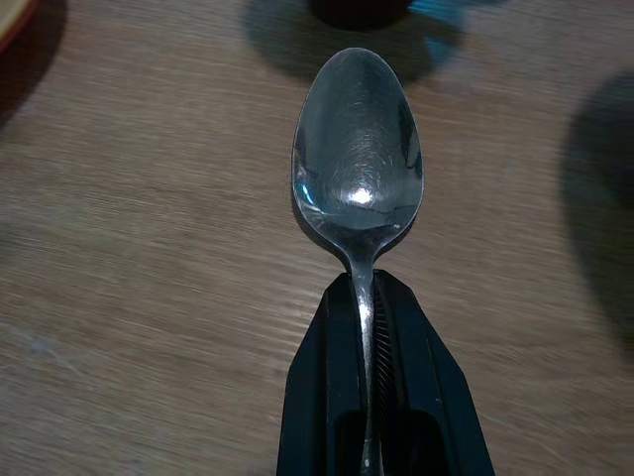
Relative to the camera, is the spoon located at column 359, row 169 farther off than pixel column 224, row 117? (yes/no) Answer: No
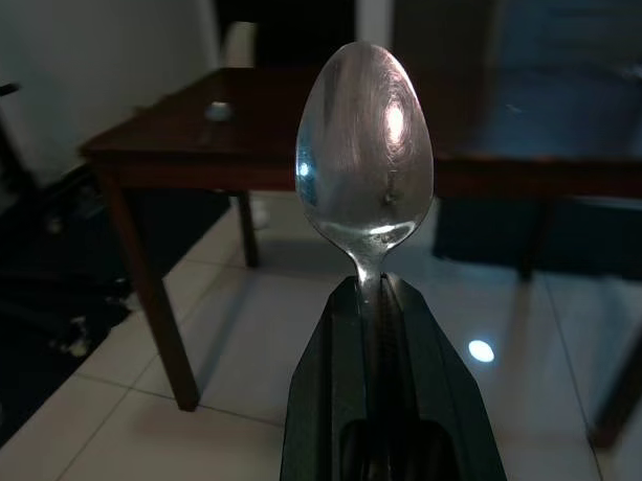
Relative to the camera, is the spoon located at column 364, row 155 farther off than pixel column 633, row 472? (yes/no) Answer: No
